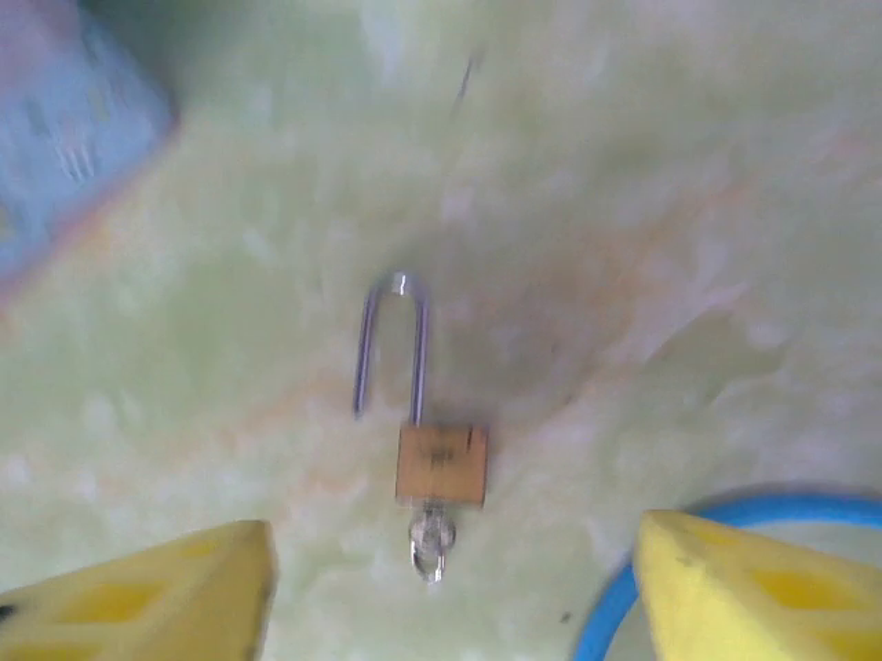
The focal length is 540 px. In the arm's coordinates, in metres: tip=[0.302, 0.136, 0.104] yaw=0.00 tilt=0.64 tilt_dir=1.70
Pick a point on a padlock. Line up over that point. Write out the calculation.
Padlock: at (441, 464)
Spot straight below the gripper: (480, 494)
Error right in the image ~ -0.012 m
Error up in the image ~ 0.009 m
Image right, in the arm's axes = (cos(yaw), sin(yaw)) = (cos(0.00), sin(0.00)) = (1.000, 0.000)
Image up, in the arm's axes = (-sin(yaw), cos(yaw)) = (0.000, 1.000)
Move = error right * image right + error up * image up = -0.012 * (1.000, 0.000) + 0.009 * (0.000, 1.000) = (-0.012, 0.009) m
New position = tip + move = (0.302, 0.136) + (-0.012, 0.009) = (0.290, 0.145) m
Distance to move = sqrt((-0.012)**2 + 0.009**2) = 0.015 m
Already lined up (within 0.02 m)? 0.015 < 0.02, so yes
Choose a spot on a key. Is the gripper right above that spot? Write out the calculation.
Key: at (430, 544)
Spot straight below the gripper: (480, 494)
Error right in the image ~ -0.019 m
Error up in the image ~ -0.018 m
Image right, in the arm's axes = (cos(yaw), sin(yaw)) = (cos(0.00), sin(0.00)) = (1.000, 0.000)
Image up, in the arm's axes = (-sin(yaw), cos(yaw)) = (0.000, 1.000)
Move = error right * image right + error up * image up = -0.019 * (1.000, 0.000) + (-0.018) * (0.000, 1.000) = (-0.019, -0.018) m
New position = tip + move = (0.302, 0.136) + (-0.019, -0.018) = (0.283, 0.118) m
Distance to move = sqrt((-0.019)**2 + (-0.018)**2) = 0.026 m
Lined up (within 0.02 m)? 0.026 >= 0.02, so no
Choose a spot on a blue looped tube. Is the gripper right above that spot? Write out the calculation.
Blue looped tube: at (620, 617)
Spot straight below the gripper: (480, 494)
Error right in the image ~ 0.043 m
Error up in the image ~ -0.041 m
Image right, in the arm's axes = (cos(yaw), sin(yaw)) = (cos(0.00), sin(0.00)) = (1.000, 0.000)
Image up, in the arm's axes = (-sin(yaw), cos(yaw)) = (0.000, 1.000)
Move = error right * image right + error up * image up = 0.043 * (1.000, 0.000) + (-0.041) * (0.000, 1.000) = (0.043, -0.041) m
New position = tip + move = (0.302, 0.136) + (0.043, -0.041) = (0.345, 0.095) m
Distance to move = sqrt(0.043**2 + (-0.041)**2) = 0.059 m
Lined up (within 0.02 m)? 0.059 >= 0.02, so no
